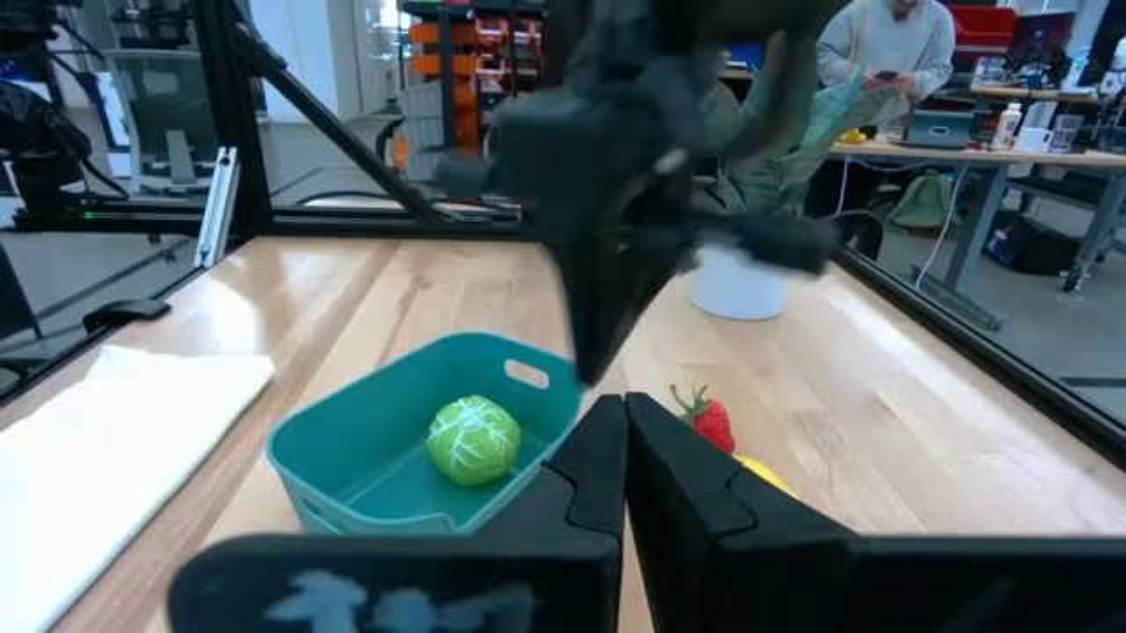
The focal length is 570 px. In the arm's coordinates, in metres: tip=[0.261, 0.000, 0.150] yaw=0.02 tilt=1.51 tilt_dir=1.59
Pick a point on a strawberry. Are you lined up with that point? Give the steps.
Strawberry: at (709, 419)
Where the gripper would land if lowered vertically: below the image
Gap right in the image: about 0.086 m
Gap up in the image: about 0.217 m
Image right, in the arm's axes = (cos(yaw), sin(yaw)) = (cos(0.02), sin(0.02)) = (1.000, 0.020)
Image up, in the arm's axes = (-sin(yaw), cos(yaw)) = (-0.020, 1.000)
Move = gap right * image right + gap up * image up = 0.086 * (1.000, 0.020) + 0.217 * (-0.020, 1.000) = (0.082, 0.219) m
Goal = tip + move = (0.261, 0.000) + (0.082, 0.219) = (0.343, 0.219) m
Length of the move = sqrt(0.082^2 + 0.219^2) = 0.234 m
Lined up (within 0.02 m)? 0.234 >= 0.02, so no
